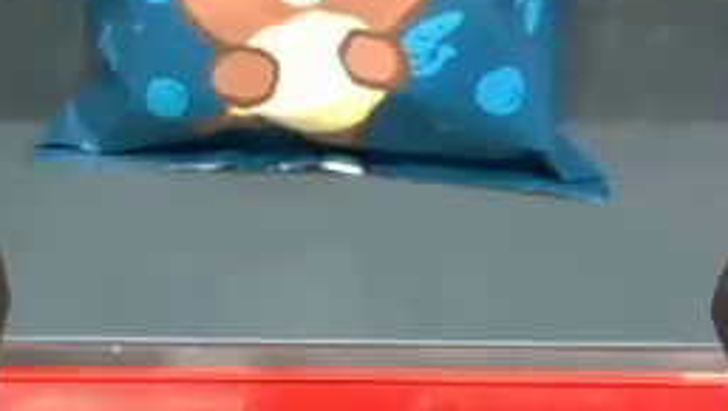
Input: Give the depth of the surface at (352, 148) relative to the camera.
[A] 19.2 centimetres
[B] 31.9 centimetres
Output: [B] 31.9 centimetres
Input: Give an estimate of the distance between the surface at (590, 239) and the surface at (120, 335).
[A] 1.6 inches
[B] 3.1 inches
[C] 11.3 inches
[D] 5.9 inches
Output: [D] 5.9 inches
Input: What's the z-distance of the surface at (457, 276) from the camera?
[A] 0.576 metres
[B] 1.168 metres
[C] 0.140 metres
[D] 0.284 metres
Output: [D] 0.284 metres
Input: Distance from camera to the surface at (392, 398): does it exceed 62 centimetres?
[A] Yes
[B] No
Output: [B] No
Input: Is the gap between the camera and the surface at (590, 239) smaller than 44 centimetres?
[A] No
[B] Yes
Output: [B] Yes
